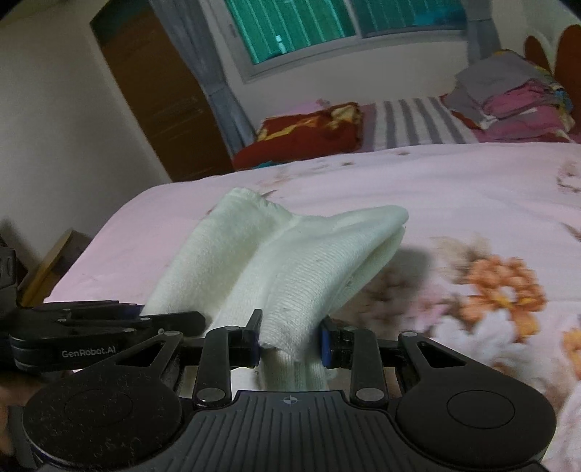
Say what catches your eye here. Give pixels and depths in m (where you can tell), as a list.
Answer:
- white garment [309, 261]
- brown door [159, 94]: 1.687 m
- window [309, 25]

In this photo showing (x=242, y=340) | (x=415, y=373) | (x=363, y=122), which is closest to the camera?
(x=415, y=373)

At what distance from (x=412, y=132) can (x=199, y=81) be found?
141.6 centimetres

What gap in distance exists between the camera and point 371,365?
70 mm

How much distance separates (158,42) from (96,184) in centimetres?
122.5

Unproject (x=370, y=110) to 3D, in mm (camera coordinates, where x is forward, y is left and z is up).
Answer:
(1399, -464, 842)

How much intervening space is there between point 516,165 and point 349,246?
37.1 cm

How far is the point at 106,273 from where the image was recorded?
1.601 ft

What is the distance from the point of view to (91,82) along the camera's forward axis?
4.837 ft

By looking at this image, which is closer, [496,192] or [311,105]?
[496,192]

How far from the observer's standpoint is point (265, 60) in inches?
58.89

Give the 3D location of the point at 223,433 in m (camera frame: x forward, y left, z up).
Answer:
(0.045, 0.014, -0.037)

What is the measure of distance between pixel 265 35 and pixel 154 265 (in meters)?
1.754

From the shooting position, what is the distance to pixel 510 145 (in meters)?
0.332

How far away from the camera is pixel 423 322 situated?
0.686 feet

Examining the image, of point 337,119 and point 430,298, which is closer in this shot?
point 430,298

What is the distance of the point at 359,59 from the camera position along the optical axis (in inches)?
52.29

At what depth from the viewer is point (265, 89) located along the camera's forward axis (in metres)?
1.616
